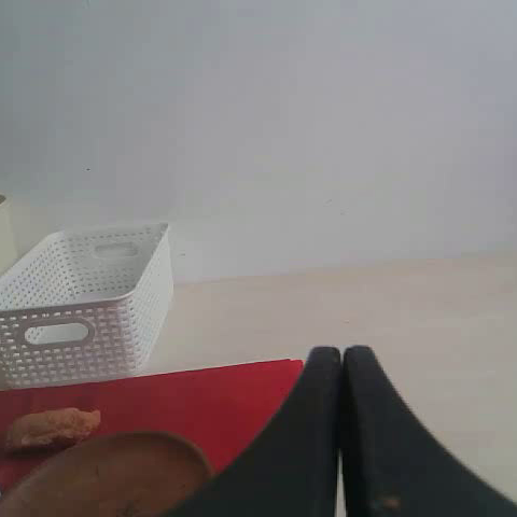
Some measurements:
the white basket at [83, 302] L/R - Left
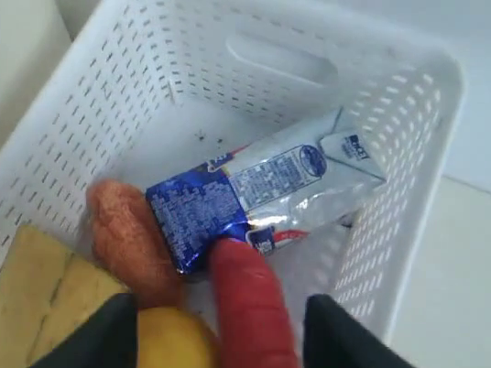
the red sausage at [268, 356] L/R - Right
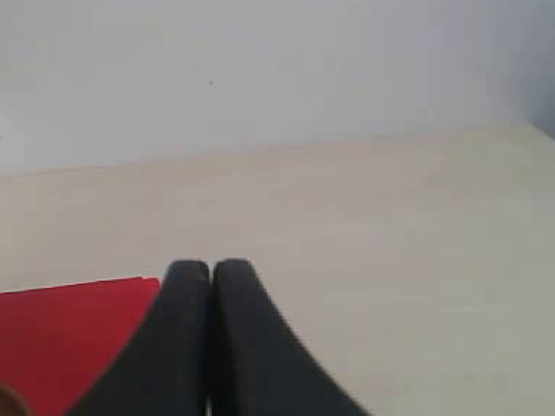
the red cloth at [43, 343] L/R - Left
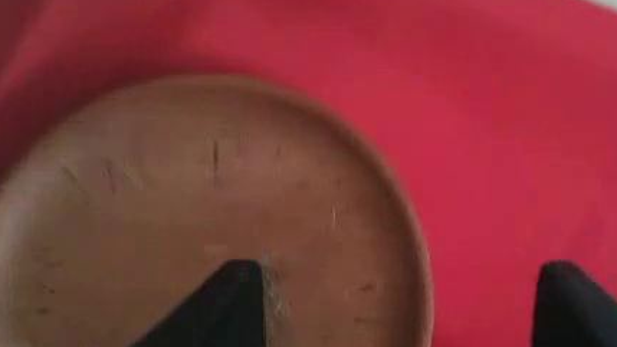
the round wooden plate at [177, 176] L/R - Left
